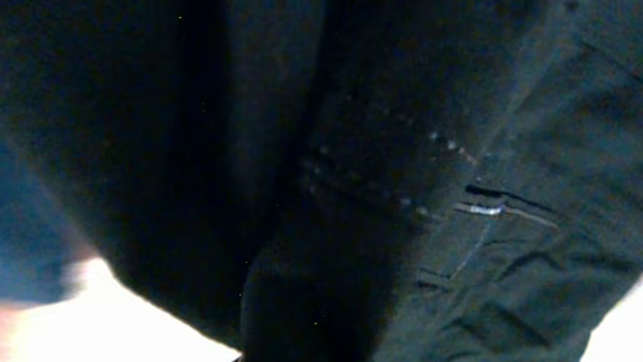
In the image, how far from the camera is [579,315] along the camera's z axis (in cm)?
26.0

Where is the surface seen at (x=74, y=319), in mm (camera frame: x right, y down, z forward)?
(-187, 105, 312)

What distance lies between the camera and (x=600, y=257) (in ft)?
0.823

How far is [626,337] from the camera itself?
0.878 feet

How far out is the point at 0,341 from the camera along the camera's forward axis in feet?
1.094

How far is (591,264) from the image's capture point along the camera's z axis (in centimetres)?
25.3

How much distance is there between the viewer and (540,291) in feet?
0.864

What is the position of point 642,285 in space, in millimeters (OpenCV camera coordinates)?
(190, 62, 252)

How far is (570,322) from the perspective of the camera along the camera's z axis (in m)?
0.262

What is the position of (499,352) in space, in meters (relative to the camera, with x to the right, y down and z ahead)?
(0.117, 0.112, 0.278)

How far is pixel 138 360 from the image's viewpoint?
0.324 metres

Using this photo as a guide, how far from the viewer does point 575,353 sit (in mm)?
274
